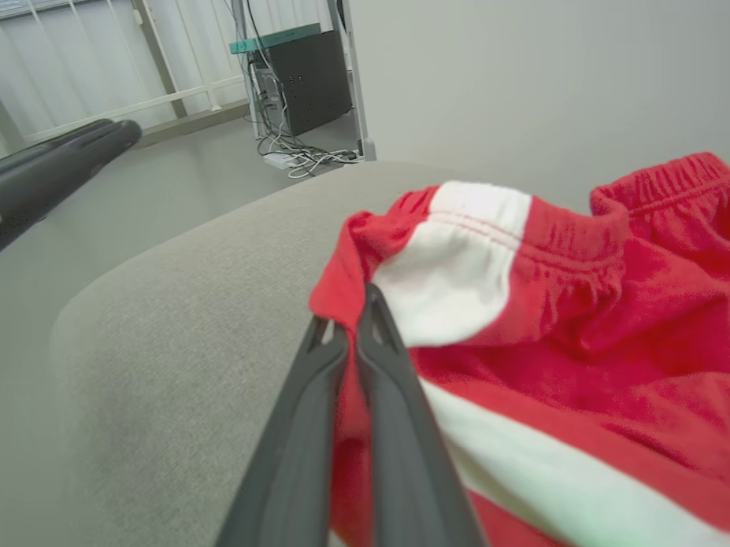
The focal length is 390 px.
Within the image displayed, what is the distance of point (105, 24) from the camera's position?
210.9 cm

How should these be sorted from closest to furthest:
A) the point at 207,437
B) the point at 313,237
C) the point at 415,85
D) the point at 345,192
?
the point at 207,437
the point at 313,237
the point at 345,192
the point at 415,85

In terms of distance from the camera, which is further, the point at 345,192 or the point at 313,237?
the point at 345,192

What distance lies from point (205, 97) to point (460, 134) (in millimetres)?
2223

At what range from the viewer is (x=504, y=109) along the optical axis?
0.728 meters

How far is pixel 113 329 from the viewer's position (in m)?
0.333

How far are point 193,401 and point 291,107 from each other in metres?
1.975

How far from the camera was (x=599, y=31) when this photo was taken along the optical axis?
547mm

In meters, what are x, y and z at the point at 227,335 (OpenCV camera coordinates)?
(-0.104, 0.047, 0.292)

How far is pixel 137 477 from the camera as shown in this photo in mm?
219

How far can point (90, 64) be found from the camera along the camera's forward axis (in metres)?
2.171

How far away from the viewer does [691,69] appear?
48.7 centimetres

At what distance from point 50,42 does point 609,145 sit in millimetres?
2818

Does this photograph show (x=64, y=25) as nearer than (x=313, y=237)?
No

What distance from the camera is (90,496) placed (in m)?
0.219

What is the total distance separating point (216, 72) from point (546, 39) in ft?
7.809

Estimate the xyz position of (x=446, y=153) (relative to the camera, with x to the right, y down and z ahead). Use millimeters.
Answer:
(188, -280, 897)

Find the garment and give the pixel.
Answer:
(603,308)
